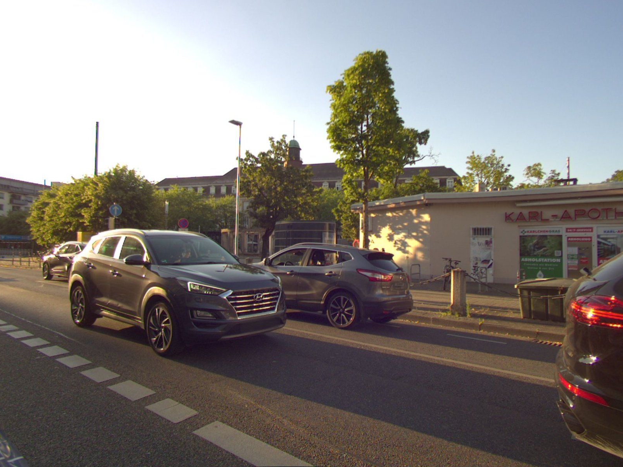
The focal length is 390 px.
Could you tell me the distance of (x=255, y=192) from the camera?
80.1 feet

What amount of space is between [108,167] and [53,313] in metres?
25.0

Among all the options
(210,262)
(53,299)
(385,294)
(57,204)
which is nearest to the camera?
(210,262)

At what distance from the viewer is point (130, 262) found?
17.1 feet

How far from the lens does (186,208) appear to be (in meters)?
75.3

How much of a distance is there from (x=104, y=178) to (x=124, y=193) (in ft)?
8.32

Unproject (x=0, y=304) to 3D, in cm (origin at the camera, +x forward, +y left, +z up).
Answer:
(885, 738, -165)

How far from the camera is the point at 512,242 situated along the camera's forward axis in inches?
684

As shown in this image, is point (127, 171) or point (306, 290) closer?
point (306, 290)

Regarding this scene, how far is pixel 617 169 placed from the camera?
7203 cm

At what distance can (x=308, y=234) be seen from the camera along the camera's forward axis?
18.0 meters

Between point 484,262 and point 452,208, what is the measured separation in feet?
9.09

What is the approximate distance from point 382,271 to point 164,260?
148 inches

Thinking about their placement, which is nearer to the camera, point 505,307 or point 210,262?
point 210,262

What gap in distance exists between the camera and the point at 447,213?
18487 mm

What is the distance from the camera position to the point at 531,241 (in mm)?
17087

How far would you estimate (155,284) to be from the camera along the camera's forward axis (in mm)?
5000

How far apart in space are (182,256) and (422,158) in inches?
936

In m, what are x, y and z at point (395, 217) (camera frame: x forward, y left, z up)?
(20.63, -4.41, 0.83)

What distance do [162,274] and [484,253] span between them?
16.1 metres

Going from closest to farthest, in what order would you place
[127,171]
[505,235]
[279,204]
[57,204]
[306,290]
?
[306,290], [505,235], [279,204], [127,171], [57,204]

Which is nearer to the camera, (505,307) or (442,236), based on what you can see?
(505,307)

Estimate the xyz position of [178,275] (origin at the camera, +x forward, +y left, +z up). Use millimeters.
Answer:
(4811, 1674, -516)
